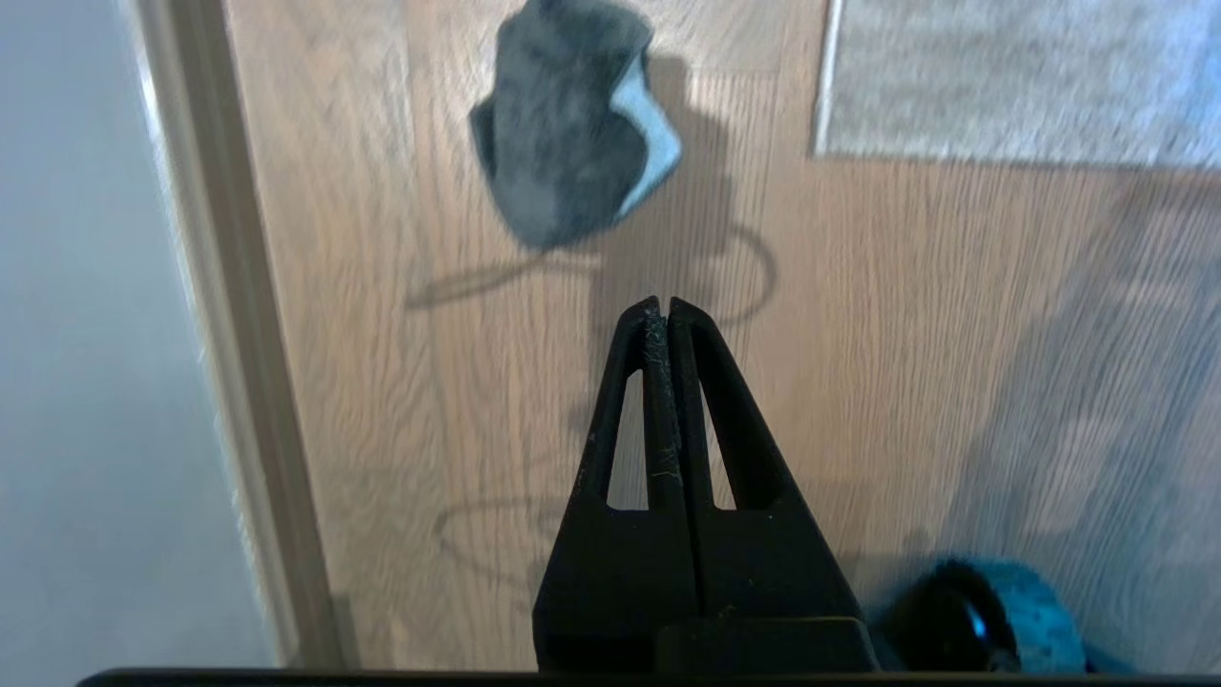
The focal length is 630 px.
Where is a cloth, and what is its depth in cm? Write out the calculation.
Location: (572, 125)
Opposite edges: (474, 141), (653, 97)
Size in pixels = √((653 − 474)² + (141 − 97)²) = 184 px
True size ≈ 12.6 cm
Depth = focal length × true size / size in pixels = 630 × 12.6 / 184 = 43.1 cm
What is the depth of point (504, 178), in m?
0.418
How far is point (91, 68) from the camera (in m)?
0.321
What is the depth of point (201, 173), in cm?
39.3
